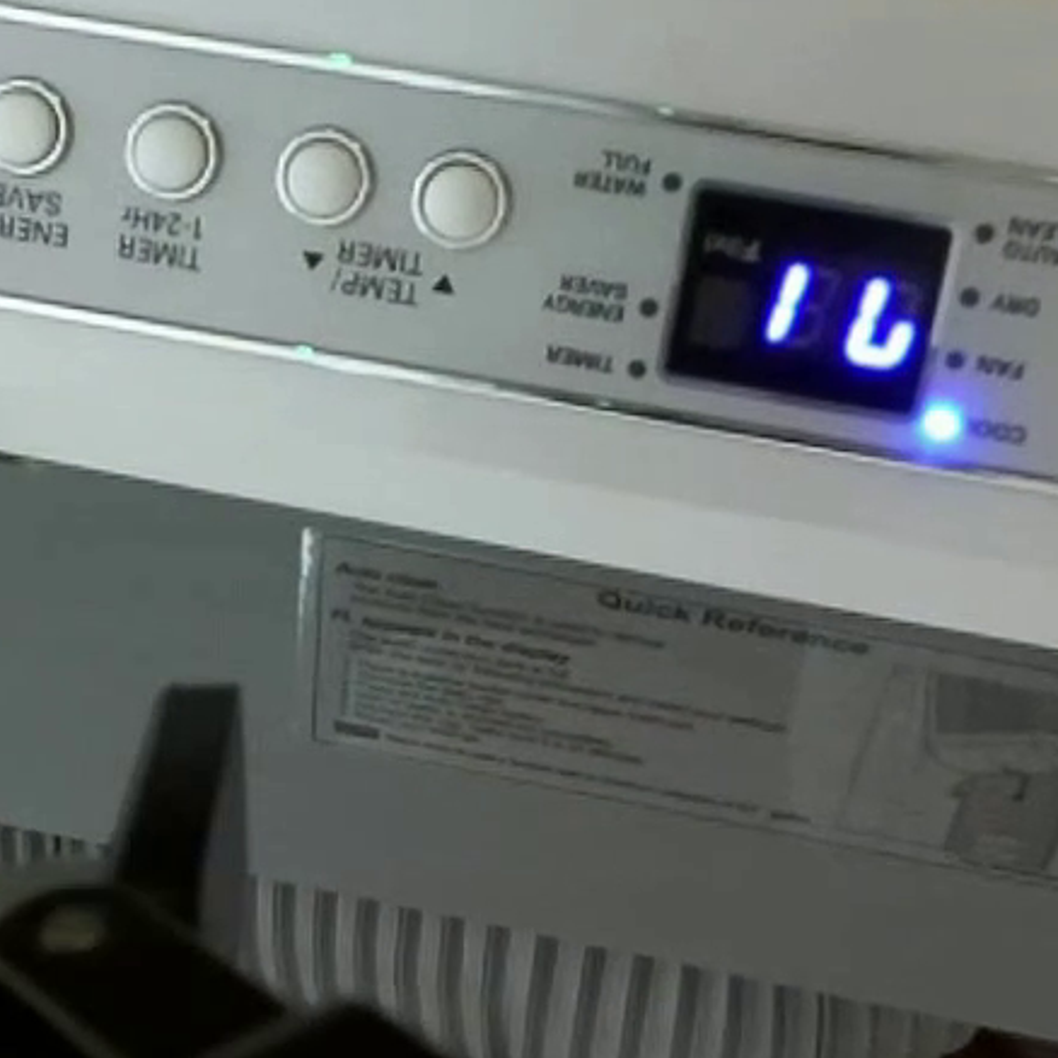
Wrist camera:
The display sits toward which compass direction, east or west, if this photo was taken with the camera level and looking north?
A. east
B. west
A. east
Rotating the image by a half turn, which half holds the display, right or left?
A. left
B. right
A. left
